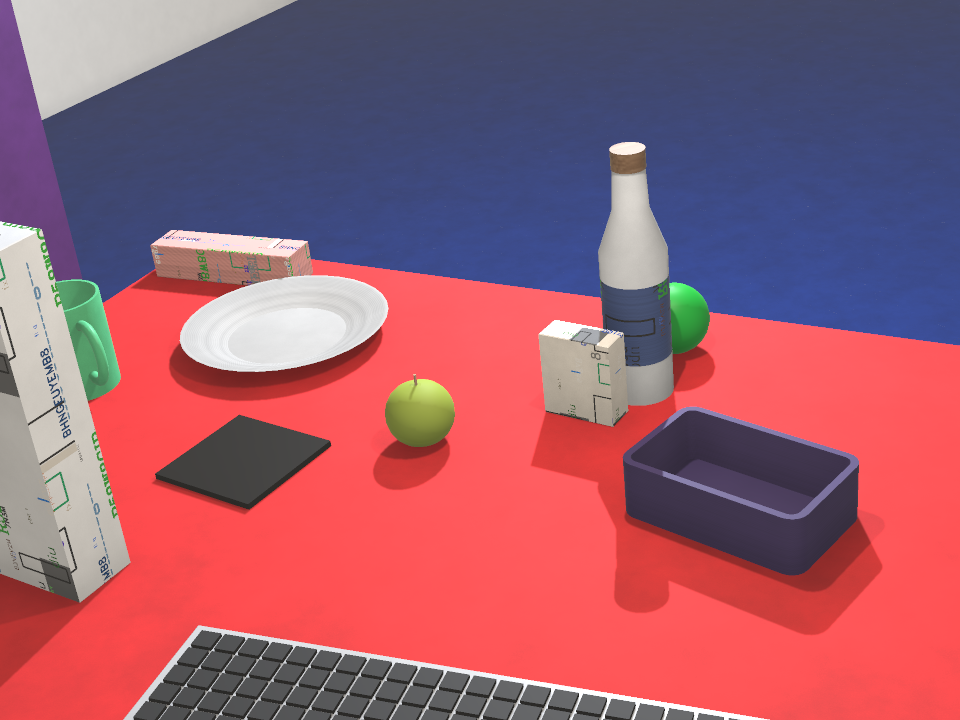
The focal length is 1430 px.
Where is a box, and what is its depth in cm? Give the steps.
Pixel: (584, 372)
Edges: (580, 325), (586, 420)
Apparent size = √((586 - 580)² + (420 - 325)²) = 95 px
Real size ≈ 8.5 cm
Distance = focal length × real size / apparent size = 1430 × 8.5 / 95 = 127.9 cm
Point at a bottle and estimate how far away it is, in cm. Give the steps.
Pixel: (637, 279)
Edges: (626, 142), (642, 405)
Apparent size = √((642 - 626)² + (405 - 142)²) = 263 px
Real size ≈ 23.7 cm
Distance = focal length × real size / apparent size = 1430 × 23.7 / 263 = 128.9 cm
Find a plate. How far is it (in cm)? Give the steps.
Pixel: (283, 323)
Edges: (180, 339), (387, 307)
Apparent size = √((387 - 180)² + (339 - 307)²) = 209 px
Real size ≈ 21.1 cm
Distance = focal length × real size / apparent size = 1430 × 21.1 / 209 = 144.4 cm
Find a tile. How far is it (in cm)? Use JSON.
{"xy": [243, 461], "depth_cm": 124.9}
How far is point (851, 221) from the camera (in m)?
3.104
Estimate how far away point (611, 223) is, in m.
1.216
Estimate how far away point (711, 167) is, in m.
3.462
